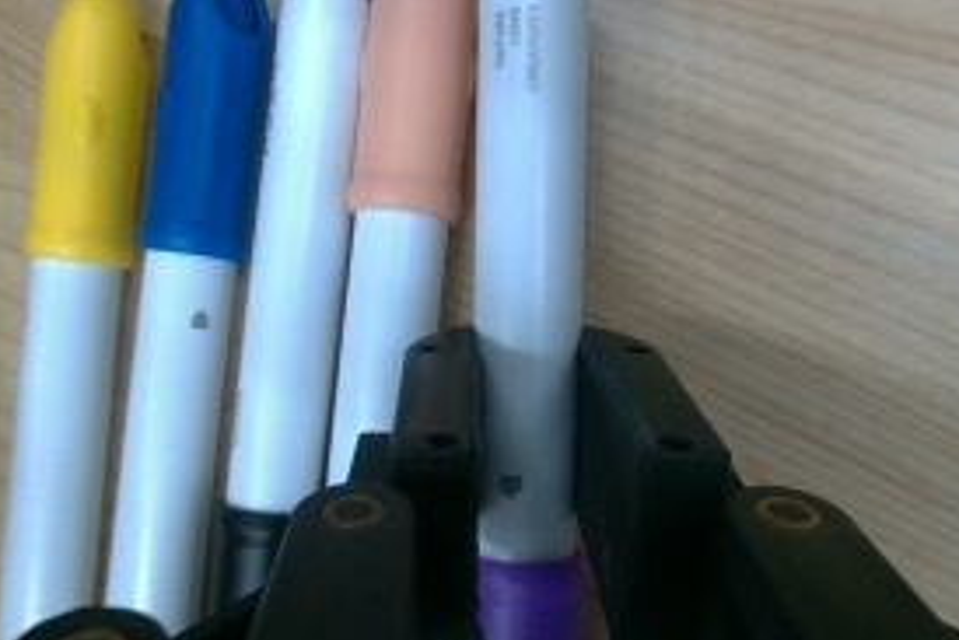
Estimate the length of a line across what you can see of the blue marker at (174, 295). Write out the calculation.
True size ~ 1.4 cm
Edge pixels: (141, 292), (231, 302)
Apparent size = sqrt((231 - 141)**2 + (302 - 292)**2) = 91 px
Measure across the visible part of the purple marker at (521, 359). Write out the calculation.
True size ~ 1.1 cm
Edge pixels: (483, 359), (574, 361)
Apparent size = sqrt((574 - 483)**2 + (361 - 359)**2) = 91 px
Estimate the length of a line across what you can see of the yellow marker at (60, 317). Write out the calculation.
True size ~ 1.4 cm
Edge pixels: (29, 314), (116, 323)
Apparent size = sqrt((116 - 29)**2 + (323 - 314)**2) = 87 px
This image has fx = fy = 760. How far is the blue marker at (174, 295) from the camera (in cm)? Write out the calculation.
Distance = focal length * true size / apparent size = 760 * 1.4 / 91 = 11.7 cm
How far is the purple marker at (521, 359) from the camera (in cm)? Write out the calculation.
Distance = focal length * true size / apparent size = 760 * 1.1 / 91 = 9.2 cm
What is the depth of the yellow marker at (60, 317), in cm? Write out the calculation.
Distance = focal length * true size / apparent size = 760 * 1.4 / 87 = 12.2 cm
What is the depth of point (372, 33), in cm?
11.5
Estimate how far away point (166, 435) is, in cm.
12.1
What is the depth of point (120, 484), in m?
0.12
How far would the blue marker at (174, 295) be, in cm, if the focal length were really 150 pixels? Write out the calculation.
Distance = focal length * true size / apparent size = 150 * 1.4 / 91 = 2.3 cm
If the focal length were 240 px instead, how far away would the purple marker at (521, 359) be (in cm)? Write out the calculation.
Distance = focal length * true size / apparent size = 240 * 1.1 / 91 = 2.9 cm
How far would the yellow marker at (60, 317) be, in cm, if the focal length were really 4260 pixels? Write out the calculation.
Distance = focal length * true size / apparent size = 4260 * 1.4 / 87 = 68.6 cm
